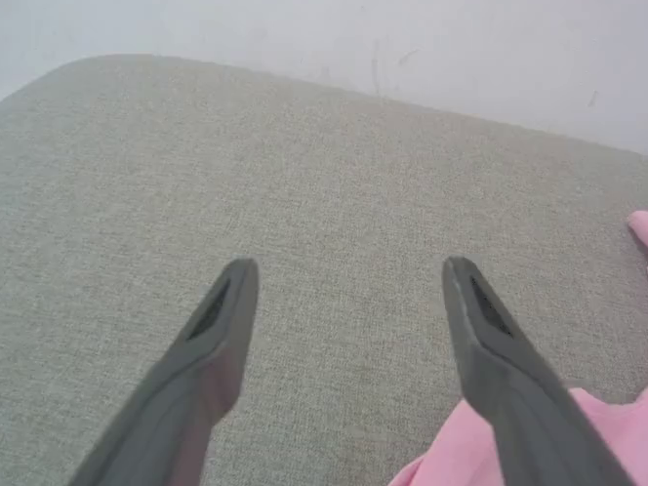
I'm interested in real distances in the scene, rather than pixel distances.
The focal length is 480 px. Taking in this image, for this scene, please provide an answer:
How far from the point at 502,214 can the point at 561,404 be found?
0.257 meters

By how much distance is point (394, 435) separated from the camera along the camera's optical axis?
204mm

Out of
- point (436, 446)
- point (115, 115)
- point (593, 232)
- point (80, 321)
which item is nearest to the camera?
point (436, 446)

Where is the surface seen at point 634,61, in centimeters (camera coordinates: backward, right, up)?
(-49.7, 35.2, 20.4)

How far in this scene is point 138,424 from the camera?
0.222 feet

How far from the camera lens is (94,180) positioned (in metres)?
0.308

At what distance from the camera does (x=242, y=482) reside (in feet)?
0.632

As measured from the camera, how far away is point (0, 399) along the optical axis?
0.204m

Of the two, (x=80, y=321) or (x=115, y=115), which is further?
(x=115, y=115)

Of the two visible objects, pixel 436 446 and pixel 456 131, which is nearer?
pixel 436 446

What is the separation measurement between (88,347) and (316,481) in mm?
114

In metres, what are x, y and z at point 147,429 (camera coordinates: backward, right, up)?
(-0.067, -0.023, -0.024)

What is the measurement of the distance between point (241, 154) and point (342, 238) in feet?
0.353

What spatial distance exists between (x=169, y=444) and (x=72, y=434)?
15.8cm

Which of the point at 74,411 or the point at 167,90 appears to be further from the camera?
the point at 167,90

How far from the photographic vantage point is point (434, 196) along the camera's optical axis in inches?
12.46

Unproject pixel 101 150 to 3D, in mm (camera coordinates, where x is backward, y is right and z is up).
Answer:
(-334, -151, 63)

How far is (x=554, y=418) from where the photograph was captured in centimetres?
6.5

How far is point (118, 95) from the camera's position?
1.322 feet

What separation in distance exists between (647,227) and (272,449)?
10.15 inches

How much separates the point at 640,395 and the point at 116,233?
0.911 feet

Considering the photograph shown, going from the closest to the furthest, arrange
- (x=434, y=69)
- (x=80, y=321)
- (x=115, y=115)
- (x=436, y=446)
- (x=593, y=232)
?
(x=436, y=446) → (x=80, y=321) → (x=593, y=232) → (x=115, y=115) → (x=434, y=69)

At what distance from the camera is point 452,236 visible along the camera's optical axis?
0.285 m
